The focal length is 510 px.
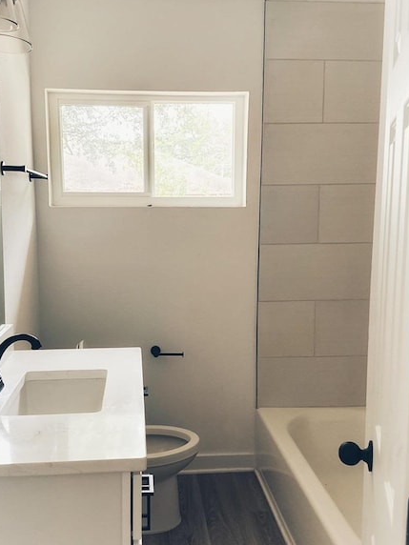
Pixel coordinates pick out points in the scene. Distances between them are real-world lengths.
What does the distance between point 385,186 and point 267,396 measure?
217 centimetres

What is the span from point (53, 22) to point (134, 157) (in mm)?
771

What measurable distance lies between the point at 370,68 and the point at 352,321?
4.47 ft

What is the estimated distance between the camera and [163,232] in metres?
2.77

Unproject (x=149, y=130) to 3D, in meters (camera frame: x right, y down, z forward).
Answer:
(-0.30, -0.78, 2.80)

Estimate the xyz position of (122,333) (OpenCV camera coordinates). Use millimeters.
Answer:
(-450, 332, 2790)

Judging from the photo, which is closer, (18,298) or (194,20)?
(18,298)

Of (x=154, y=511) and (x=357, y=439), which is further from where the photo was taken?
(x=357, y=439)

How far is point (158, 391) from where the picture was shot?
2836 millimetres

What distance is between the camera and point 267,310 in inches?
113

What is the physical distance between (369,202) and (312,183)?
1.09ft

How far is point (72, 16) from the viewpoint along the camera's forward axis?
2589 millimetres

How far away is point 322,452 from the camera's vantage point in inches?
112

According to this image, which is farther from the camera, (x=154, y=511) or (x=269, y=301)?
(x=269, y=301)

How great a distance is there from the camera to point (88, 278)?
2.74m

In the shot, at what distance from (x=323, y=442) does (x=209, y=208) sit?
1.44 m

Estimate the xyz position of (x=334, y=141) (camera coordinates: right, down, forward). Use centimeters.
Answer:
(69, -70, 279)

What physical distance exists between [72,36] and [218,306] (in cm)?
159

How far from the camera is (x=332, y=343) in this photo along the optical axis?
2920 millimetres

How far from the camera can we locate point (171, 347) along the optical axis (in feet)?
9.27

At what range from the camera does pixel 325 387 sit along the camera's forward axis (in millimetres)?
2944
